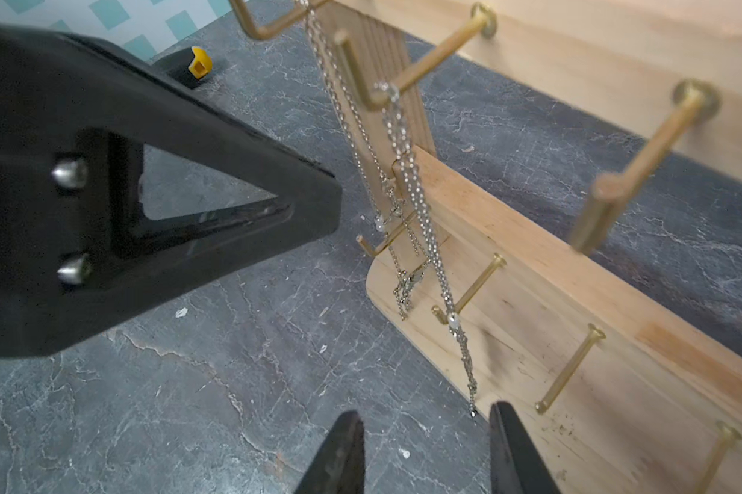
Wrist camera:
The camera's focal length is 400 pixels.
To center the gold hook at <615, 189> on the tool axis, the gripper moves 0.024 meters to the right and 0.068 meters up.
